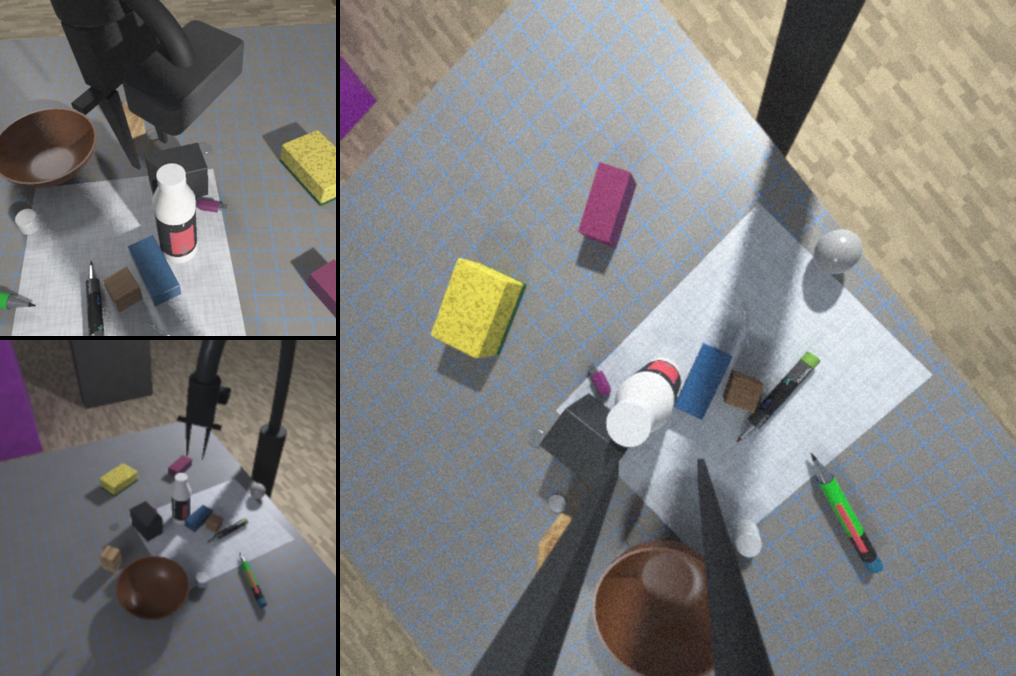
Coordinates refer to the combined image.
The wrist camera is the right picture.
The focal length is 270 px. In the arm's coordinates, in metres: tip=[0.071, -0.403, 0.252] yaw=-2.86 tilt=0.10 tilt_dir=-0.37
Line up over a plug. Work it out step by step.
Plug: at (600, 379)
Going straight down, the gripper lands at: (687, 373)
Gap right in the image ≈ -0.101 m
Gap up in the image ≈ -0.006 m
Image right, in the arm's axes = (cos(yaw), sin(yaw)) = (cos(-2.86), sin(-2.86)) = (-0.961, -0.278)
Image up, in the arm's axes = (-sin(yaw), cos(yaw)) = (0.278, -0.961)
Move = gap right × image right + gap up × image up = -0.101 × (-0.961, -0.278) + (-0.006) × (0.278, -0.961) = (0.095, 0.034) m
Target = tip + move = (0.071, -0.403) + (0.095, 0.034) = (0.166, -0.369) m
Distance to move = √(0.095² + 0.034²) = 0.101 m
Lined up before moving (within 0.02 m)? 0.101 ≥ 0.02, so no
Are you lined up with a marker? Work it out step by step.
Marker: at (779, 393)
Going straight down, the gripper lands at: (687, 373)
Gap right in the image ≈ 0.102 m
Gap up in the image ≈ -0.018 m
Image right, in the arm's axes = (cos(yaw), sin(yaw)) = (cos(-2.86), sin(-2.86)) = (-0.961, -0.278)
Image up, in the arm's axes = (-sin(yaw), cos(yaw)) = (0.278, -0.961)
Move = gap right × image right + gap up × image up = 0.102 × (-0.961, -0.278) + (-0.018) × (0.278, -0.961) = (-0.103, -0.011) m
Target = tip + move = (0.071, -0.403) + (-0.103, -0.011) = (-0.032, -0.414) m
Distance to move = √((-0.103)² + (-0.011)²) = 0.104 m
Lined up (within 0.02 m)? 0.104 ≥ 0.02, so no
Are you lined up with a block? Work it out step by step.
Block: at (703, 380)
Going straight down, the gripper lands at: (687, 373)
Gap right in the image ≈ 0.019 m
Gap up in the image ≈ -0.003 m
Image right, in the arm's axes = (cos(yaw), sin(yaw)) = (cos(-2.86), sin(-2.86)) = (-0.961, -0.278)
Image up, in the arm's axes = (-sin(yaw), cos(yaw)) = (0.278, -0.961)
Move = gap right × image right + gap up × image up = 0.019 × (-0.961, -0.278) + (-0.003) × (0.278, -0.961) = (-0.019, -0.002) m
Target = tip + move = (0.071, -0.403) + (-0.019, -0.002) = (0.052, -0.405) m
Distance to move = √((-0.019)² + (-0.002)²) = 0.019 m
Lined up (within 0.02 m)? 0.019 < 0.02, so yes
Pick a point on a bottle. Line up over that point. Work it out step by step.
Bottle: at (646, 390)
Going straight down, the gripper lands at: (687, 373)
Gap right in the image ≈ -0.022 m
Gap up in the image ≈ 0.010 m (measured parallel to the ground, though from here the point appears below the landing spot)
Image right, in the arm's axes = (cos(yaw), sin(yaw)) = (cos(-2.86), sin(-2.86)) = (-0.961, -0.278)
Image up, in the arm's axes = (-sin(yaw), cos(yaw)) = (0.278, -0.961)
Move = gap right × image right + gap up × image up = -0.022 × (-0.961, -0.278) + 0.010 × (0.278, -0.961) = (0.024, -0.003) m
Target = tip + move = (0.071, -0.403) + (0.024, -0.003) = (0.095, -0.406) m
Distance to move = √(0.024² + (-0.003)²) = 0.024 m
Lined up before moving (within 0.02 m)? 0.024 ≥ 0.02, so no
